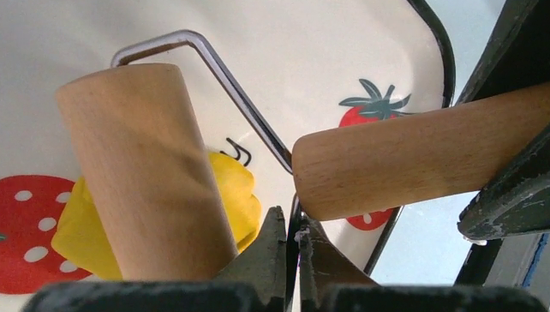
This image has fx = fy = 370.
Q: Who's farther from the camera here, the point at (313, 166) or the point at (414, 33)?
A: the point at (414, 33)
Q: Who's farther from the camera here, the point at (19, 237) or the point at (451, 24)?
A: the point at (451, 24)
Q: Who's farther from the camera here, the point at (236, 77) or the point at (451, 70)?
A: the point at (451, 70)
Q: Tell me how far into the scene the point at (12, 245) sits, measured from the camera.
A: approx. 14.1 centimetres
